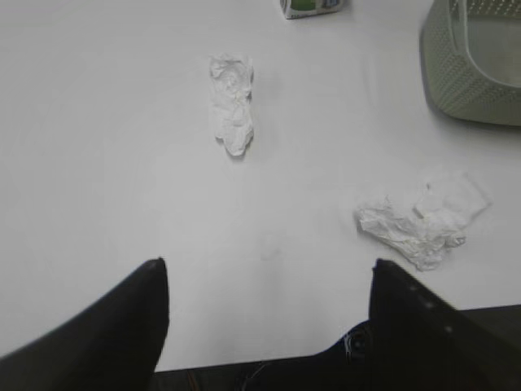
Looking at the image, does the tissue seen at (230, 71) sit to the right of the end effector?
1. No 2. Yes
1
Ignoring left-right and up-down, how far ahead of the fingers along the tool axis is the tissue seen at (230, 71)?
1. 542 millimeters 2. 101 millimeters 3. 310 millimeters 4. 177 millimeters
3
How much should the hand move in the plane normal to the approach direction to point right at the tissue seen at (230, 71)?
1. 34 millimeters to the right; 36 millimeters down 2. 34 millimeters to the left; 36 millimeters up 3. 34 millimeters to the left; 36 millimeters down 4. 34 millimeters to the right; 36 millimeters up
2
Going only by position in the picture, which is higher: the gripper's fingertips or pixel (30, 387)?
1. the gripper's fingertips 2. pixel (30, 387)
1
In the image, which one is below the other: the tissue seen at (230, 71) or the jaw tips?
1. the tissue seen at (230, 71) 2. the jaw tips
2
